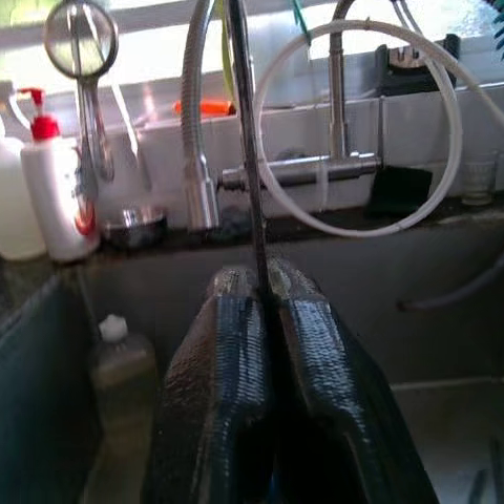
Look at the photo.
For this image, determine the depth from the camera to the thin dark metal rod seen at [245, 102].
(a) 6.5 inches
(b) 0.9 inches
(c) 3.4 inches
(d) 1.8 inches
c
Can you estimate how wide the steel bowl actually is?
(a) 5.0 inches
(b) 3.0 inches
b
